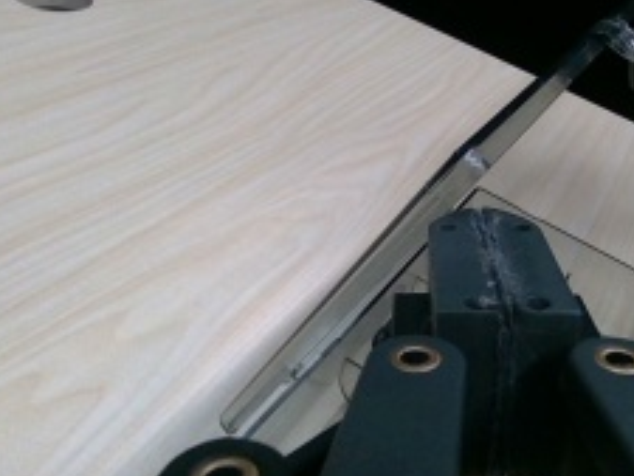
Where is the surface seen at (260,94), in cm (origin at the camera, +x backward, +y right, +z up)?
(-42.4, -3.6, 9.7)

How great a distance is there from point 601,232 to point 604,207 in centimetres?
3.2

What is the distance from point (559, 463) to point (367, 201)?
0.281 metres

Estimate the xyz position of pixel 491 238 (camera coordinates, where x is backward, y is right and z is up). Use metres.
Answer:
(-0.100, 0.029, 0.000)

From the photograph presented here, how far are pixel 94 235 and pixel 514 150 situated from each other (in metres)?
0.279

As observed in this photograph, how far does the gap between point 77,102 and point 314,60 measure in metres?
0.174

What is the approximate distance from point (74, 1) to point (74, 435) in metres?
0.361

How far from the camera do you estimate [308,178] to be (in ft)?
1.182

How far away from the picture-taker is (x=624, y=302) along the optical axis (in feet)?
0.926

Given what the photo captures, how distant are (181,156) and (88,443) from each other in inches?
6.91

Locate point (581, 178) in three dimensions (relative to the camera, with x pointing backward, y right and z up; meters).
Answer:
(-0.413, 0.189, 0.042)

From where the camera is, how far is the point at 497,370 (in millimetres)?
77

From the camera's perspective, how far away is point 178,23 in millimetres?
482

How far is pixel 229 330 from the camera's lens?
27.0cm

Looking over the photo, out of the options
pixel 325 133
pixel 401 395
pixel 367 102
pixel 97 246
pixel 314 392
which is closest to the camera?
pixel 401 395

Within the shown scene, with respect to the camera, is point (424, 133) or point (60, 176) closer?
point (60, 176)

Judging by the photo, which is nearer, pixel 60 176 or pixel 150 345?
pixel 150 345

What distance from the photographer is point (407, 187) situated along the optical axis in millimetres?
371

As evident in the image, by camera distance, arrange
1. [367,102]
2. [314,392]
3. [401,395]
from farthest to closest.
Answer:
[367,102] > [314,392] > [401,395]

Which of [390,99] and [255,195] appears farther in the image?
[390,99]

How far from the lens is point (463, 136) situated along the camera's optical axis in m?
0.429

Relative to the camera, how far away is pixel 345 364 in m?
0.264

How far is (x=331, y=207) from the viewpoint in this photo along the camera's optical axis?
1.128 ft
